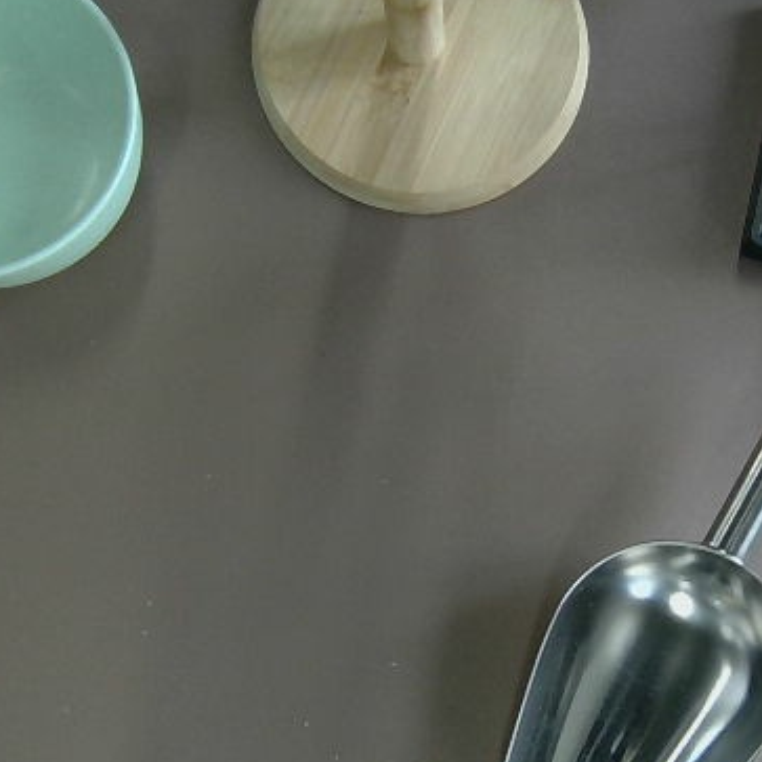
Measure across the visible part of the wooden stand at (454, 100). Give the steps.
True size ≈ 14.0 cm
Endpoints: (263, 100), (580, 100)
Apparent size = 580 − 263 = 317 px
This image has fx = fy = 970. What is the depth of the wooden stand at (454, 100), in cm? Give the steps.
Distance from the camera = focal length × true size ÷ apparent size = 970 × 14.0 ÷ 317 = 42.8 cm
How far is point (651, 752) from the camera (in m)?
0.389
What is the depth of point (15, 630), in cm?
40.4
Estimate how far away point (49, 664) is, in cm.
40.3
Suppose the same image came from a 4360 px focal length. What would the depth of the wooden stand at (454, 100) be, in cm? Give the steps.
Distance from the camera = focal length × true size ÷ apparent size = 4360 × 14.0 ÷ 317 = 192.6 cm
